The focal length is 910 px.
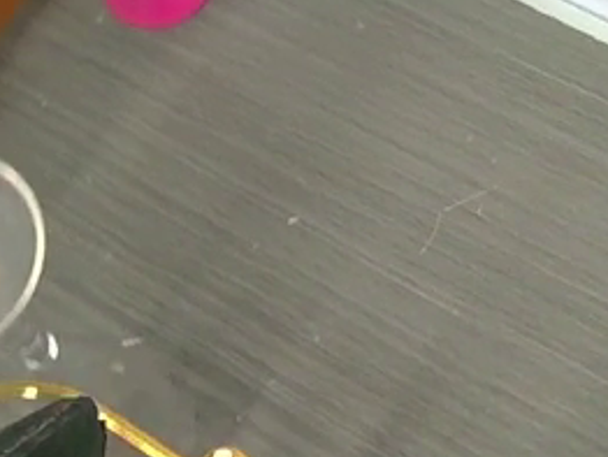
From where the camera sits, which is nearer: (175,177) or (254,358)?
(254,358)

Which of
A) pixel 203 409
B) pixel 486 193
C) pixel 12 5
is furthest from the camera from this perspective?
pixel 12 5

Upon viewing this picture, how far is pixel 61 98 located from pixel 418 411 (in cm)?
30.8

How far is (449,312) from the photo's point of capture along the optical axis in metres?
0.519

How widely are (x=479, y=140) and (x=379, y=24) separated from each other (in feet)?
0.353

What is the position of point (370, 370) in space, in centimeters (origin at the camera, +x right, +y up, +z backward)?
(3.8, -8.0, -50.9)

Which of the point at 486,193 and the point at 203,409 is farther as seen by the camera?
the point at 486,193

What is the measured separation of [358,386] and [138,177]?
0.632 feet

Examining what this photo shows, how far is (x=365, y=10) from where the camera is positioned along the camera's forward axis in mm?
615

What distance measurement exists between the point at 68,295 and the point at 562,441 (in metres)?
0.298

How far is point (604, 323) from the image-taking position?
0.505 m

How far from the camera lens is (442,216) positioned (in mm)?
545

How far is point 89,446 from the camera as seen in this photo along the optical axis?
143 mm

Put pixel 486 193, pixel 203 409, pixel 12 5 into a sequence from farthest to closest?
pixel 12 5 > pixel 486 193 > pixel 203 409

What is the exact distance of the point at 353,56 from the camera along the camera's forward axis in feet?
1.970

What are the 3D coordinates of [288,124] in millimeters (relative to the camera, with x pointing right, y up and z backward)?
(-8, 65, -584)

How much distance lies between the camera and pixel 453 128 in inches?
22.45

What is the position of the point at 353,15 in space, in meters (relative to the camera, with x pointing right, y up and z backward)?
(0.034, 0.140, -0.615)

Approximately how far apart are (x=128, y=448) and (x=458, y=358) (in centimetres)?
19.0

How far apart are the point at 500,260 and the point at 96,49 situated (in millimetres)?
300

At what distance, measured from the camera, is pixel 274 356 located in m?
0.519

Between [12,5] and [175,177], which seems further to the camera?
[12,5]

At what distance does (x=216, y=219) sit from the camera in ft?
1.840
